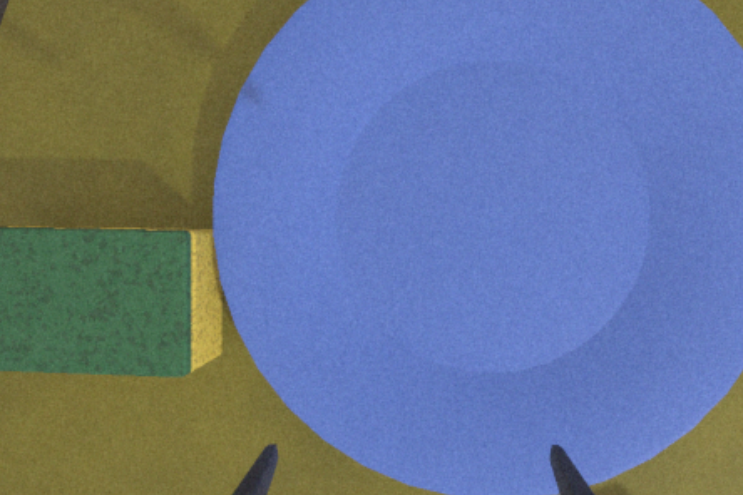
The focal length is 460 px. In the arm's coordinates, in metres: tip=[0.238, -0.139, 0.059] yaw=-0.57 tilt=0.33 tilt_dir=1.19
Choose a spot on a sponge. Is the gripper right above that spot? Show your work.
Sponge: at (104, 300)
Where the gripper would land: (430, 335)
Gap right in the image ≈ -0.142 m
Gap up in the image ≈ 0.021 m
Image right, in the arm's axes = (cos(yaw), sin(yaw)) = (cos(-0.57), sin(-0.57)) = (0.842, -0.540)
Image up, in the arm's axes = (-sin(yaw), cos(yaw)) = (0.540, 0.842)
Move = gap right × image right + gap up × image up = -0.142 × (0.842, -0.540) + 0.021 × (0.540, 0.842) = (-0.108, 0.094) m
Target = tip + move = (0.238, -0.139) + (-0.108, 0.094) = (0.130, -0.045) m
Length of the move = √((-0.108)² + 0.094²) = 0.143 m
Lined up (within 0.02 m)? 0.143 ≥ 0.02, so no
